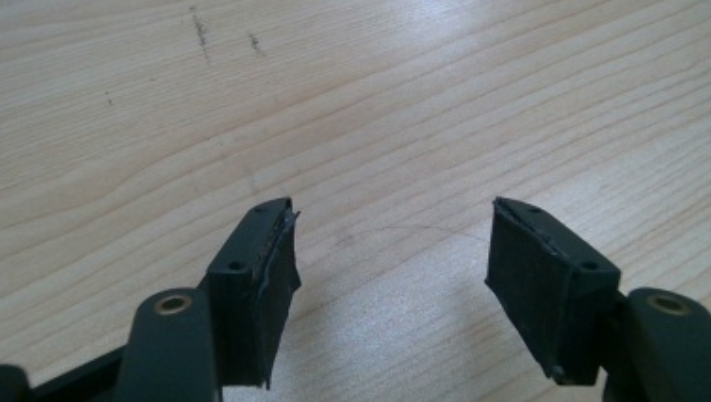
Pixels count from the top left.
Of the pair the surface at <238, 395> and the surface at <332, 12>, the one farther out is the surface at <332, 12>.
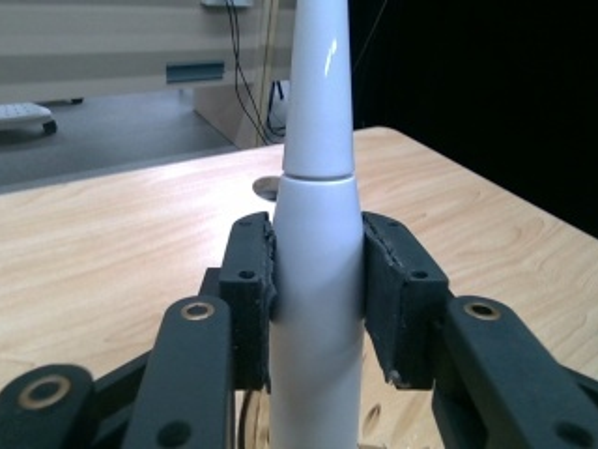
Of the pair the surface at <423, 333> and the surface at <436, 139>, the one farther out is the surface at <436, 139>.
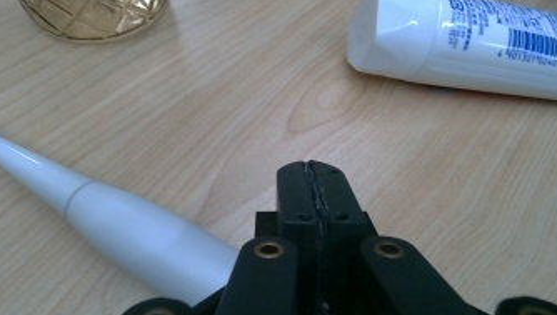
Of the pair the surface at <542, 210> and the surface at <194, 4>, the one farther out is the surface at <194, 4>.
